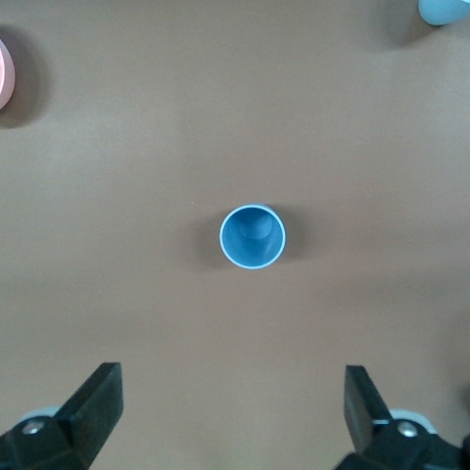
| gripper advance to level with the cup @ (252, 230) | 15.6 inches |
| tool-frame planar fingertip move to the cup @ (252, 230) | right by 0.0 inches; up by 0.9 inches |
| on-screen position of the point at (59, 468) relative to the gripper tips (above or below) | below |
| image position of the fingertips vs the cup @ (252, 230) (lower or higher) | lower |
